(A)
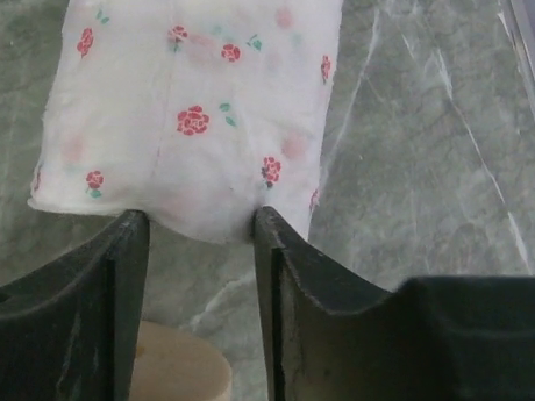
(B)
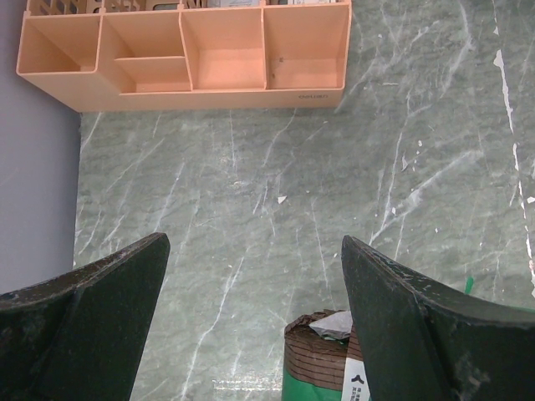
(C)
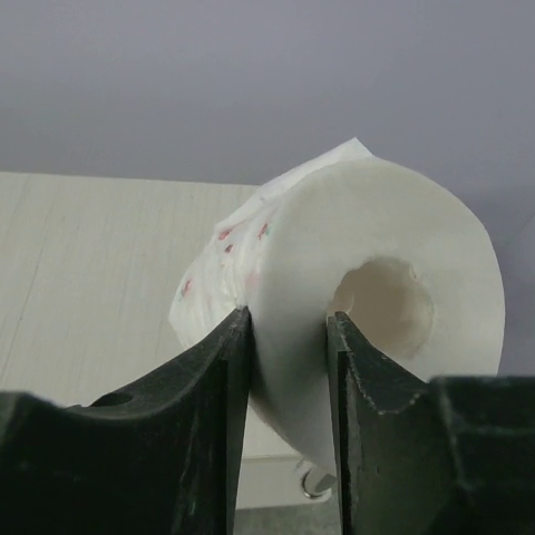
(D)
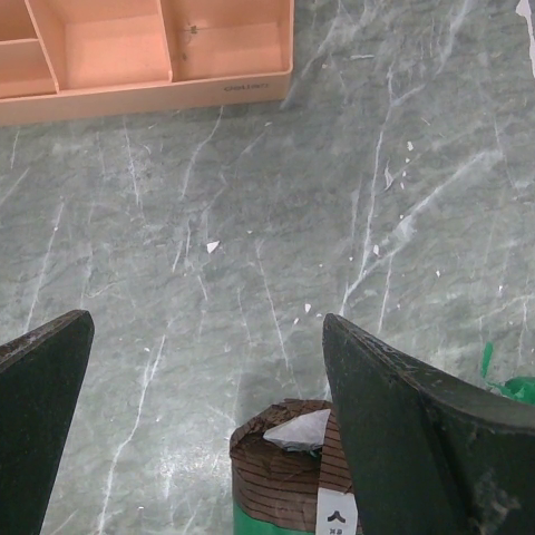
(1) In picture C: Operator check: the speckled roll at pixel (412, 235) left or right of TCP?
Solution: right
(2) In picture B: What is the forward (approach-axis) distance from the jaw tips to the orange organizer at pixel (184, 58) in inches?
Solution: 9.8 in
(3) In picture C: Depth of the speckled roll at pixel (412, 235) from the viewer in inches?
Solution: 6.2 in
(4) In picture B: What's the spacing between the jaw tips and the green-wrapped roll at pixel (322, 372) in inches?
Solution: 5.7 in
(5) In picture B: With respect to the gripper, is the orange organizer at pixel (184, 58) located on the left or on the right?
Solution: left
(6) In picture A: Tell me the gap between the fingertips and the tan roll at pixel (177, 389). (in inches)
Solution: 2.1 in
